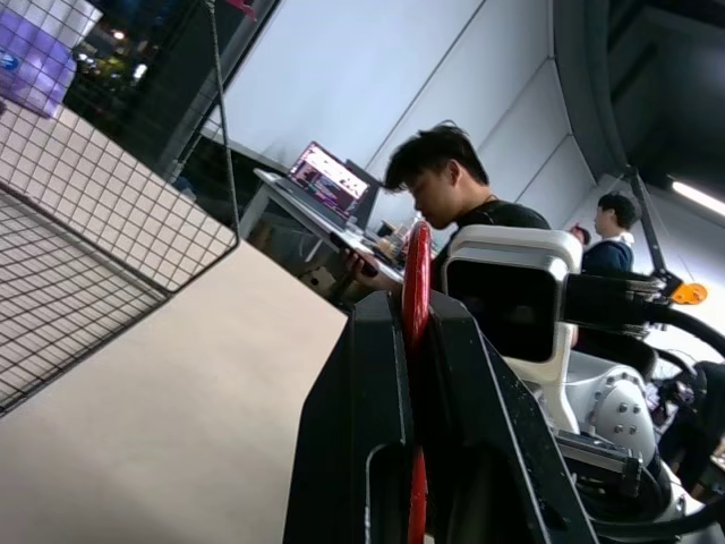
Estimate the distance from the camera to point (415, 238). Give it in cm.
9.0

need distance point (263, 365) to the opener located at (415, 283)
Give it in cm.
29.4

In this image, which is closer: point (263, 365) or the opener located at (415, 283)?
opener located at (415, 283)

Work out how far point (322, 170) is from the camera's viewpoint. Give it in cm.
165.4

please estimate depth for point (207, 422)
Give it in cm.
25.9

Please tell me the depth of point (553, 365) as seen from the camera. Give it in cm.
16.4

Which is more close to camera, point (622, 413) or point (630, 466)?
point (630, 466)

